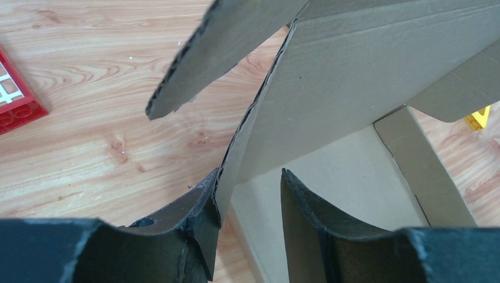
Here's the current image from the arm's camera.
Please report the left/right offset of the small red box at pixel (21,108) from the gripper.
left: 21.7 cm
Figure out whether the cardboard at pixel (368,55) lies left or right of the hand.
right
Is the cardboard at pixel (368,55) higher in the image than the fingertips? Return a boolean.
true
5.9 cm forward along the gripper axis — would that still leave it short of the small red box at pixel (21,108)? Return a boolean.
true
